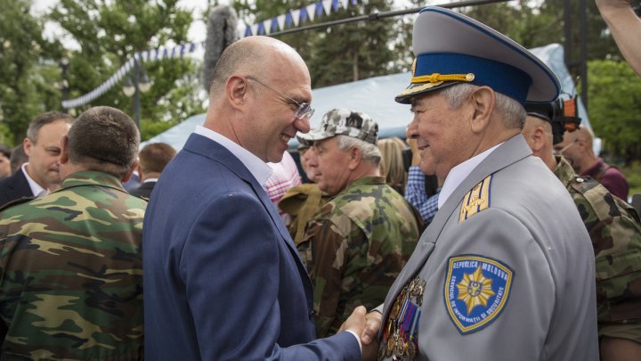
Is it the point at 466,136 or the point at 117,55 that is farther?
the point at 117,55

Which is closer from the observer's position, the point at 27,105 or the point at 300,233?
the point at 300,233

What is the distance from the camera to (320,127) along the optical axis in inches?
149

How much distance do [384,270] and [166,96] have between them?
28.0 meters

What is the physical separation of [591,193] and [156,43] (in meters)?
28.5

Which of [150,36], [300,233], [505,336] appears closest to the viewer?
[505,336]

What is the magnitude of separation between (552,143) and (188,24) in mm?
27465

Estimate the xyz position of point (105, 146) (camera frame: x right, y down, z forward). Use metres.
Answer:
(-1.02, -0.16, 2.67)

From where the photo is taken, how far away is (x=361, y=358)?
74.8 inches

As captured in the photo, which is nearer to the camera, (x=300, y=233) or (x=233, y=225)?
(x=233, y=225)

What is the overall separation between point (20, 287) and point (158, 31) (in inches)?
1099

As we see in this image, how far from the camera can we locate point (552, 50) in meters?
9.05

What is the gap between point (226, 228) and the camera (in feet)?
5.29

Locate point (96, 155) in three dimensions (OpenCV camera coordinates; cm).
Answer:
(-106, -12, 265)

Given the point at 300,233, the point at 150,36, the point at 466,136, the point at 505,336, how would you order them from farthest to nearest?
the point at 150,36 > the point at 300,233 > the point at 466,136 > the point at 505,336

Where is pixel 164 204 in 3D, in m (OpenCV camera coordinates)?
(-0.51, 0.08, 1.84)

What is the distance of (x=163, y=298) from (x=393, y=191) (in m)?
2.01

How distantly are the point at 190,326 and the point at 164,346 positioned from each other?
0.58ft

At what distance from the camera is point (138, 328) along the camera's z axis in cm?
255

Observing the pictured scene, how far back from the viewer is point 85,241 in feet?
7.91

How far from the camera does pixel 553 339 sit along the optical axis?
152cm

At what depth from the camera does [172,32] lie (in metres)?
28.4

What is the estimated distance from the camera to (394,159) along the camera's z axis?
16.4 feet
